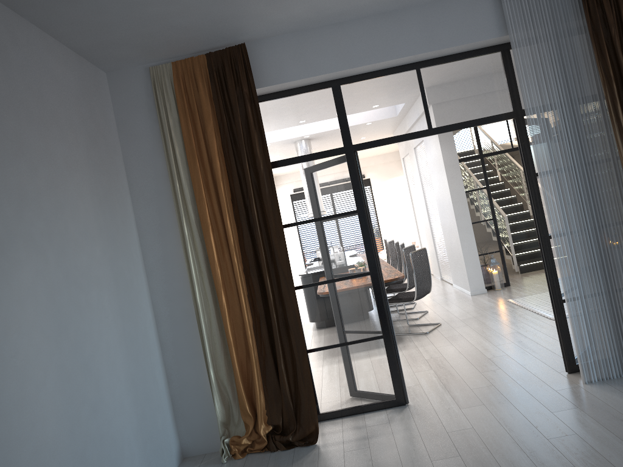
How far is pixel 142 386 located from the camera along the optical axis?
12.2 feet

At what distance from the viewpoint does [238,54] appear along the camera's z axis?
13.5 feet

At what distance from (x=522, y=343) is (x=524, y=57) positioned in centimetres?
283

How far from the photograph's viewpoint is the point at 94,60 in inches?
155

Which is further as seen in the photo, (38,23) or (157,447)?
(157,447)

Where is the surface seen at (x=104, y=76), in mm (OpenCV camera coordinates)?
(-1612, -1114, 4198)

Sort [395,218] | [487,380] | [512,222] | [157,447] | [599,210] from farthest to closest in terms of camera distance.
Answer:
[395,218] → [512,222] → [487,380] → [599,210] → [157,447]

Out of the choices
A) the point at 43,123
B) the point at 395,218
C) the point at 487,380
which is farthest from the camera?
the point at 395,218

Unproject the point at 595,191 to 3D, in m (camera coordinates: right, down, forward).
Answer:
(2.14, -0.21, 4.05)

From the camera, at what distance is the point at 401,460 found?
11.2ft

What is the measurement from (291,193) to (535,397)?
2.41 meters

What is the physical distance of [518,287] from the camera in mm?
8380

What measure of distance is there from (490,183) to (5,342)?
38.2 feet

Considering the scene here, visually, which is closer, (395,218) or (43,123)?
(43,123)

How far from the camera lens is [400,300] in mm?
6753

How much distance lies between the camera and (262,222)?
4.09m

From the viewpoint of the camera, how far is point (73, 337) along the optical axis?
2931 mm

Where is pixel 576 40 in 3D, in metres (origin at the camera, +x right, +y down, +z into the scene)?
(2.01, -1.36, 4.09)

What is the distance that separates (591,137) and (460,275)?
17.0ft

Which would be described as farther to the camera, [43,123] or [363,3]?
[363,3]

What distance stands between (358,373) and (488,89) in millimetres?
2530

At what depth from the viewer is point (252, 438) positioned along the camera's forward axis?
4012 mm

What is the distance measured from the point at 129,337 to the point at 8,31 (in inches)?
79.3
